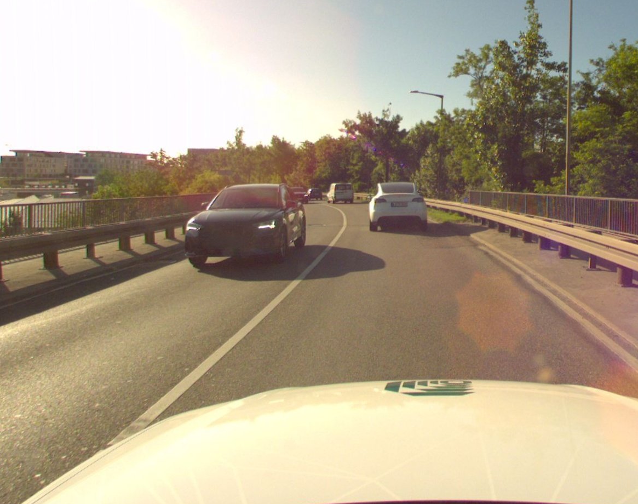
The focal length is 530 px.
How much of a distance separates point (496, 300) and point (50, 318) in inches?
212

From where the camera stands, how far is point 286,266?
10.3 meters

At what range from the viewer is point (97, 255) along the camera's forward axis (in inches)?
486

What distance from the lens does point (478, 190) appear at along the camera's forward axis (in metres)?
28.3

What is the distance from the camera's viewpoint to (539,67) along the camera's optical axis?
2381 centimetres

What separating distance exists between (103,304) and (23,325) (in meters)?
1.11

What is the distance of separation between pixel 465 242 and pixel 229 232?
18.2 feet

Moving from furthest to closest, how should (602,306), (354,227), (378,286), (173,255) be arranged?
(354,227) → (173,255) → (378,286) → (602,306)

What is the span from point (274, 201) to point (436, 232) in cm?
572

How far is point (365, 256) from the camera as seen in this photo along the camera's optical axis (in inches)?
440

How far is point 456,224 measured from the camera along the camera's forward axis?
17.9 m

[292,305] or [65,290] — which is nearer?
[292,305]

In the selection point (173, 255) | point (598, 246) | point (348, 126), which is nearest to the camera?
point (598, 246)

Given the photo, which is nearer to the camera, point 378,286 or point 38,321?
point 38,321

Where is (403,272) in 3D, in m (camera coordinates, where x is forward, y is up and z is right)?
(8.92, -0.34, 1.45)

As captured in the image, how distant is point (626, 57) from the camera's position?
16.4 meters

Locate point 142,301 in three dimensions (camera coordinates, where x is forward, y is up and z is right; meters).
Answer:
(7.90, -0.61, -2.27)

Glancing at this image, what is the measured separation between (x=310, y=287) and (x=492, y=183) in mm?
20283

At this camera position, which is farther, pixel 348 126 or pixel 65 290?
pixel 348 126

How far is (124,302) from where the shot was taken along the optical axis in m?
7.98

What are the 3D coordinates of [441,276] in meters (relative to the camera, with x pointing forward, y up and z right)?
(8.37, -0.39, 1.98)

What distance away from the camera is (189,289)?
8551mm

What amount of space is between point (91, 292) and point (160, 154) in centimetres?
6562
